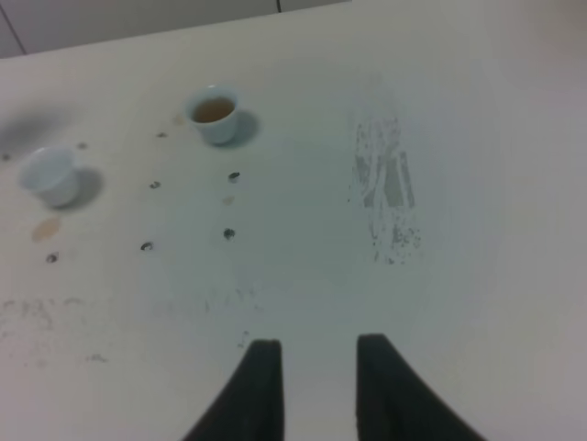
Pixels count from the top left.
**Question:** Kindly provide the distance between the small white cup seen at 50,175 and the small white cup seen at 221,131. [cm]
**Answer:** 16.3 cm

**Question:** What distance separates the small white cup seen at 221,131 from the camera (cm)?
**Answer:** 53.0 cm

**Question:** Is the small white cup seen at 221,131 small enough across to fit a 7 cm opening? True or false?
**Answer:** true

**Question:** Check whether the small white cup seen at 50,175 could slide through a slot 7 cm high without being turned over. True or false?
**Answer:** true

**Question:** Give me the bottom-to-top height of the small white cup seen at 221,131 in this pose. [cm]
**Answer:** 4.1 cm

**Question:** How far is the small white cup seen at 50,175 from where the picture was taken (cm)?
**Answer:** 51.9 cm

